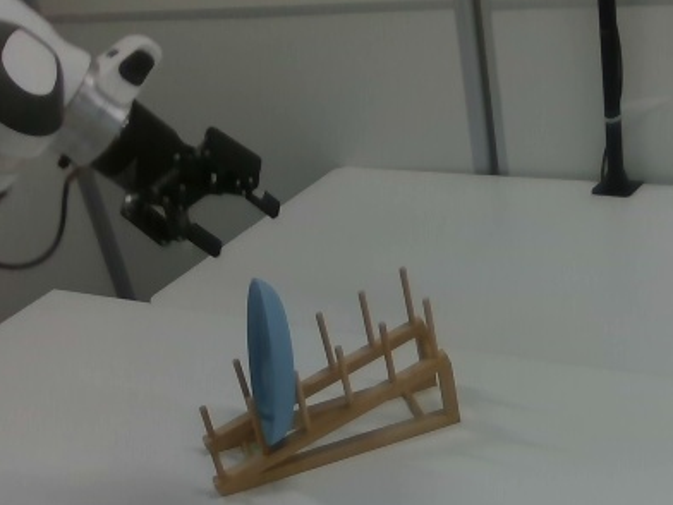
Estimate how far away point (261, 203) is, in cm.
103.5
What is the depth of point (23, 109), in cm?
81.3
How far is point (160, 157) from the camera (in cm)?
97.1
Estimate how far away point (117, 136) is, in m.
0.95
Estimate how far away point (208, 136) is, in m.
0.98
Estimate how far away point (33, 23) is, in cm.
88.6
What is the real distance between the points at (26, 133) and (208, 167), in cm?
21.8
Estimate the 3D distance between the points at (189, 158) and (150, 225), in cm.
10.3
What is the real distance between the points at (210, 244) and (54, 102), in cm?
27.4
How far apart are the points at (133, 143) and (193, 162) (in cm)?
6.0
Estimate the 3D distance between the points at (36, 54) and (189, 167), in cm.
18.4
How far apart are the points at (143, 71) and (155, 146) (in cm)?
6.7
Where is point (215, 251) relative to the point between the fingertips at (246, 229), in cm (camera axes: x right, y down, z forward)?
-3.6, 2.1, 1.5
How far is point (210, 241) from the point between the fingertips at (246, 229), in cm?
4.5
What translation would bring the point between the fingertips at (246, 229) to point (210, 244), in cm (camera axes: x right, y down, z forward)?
-4.0, 1.4, 1.2
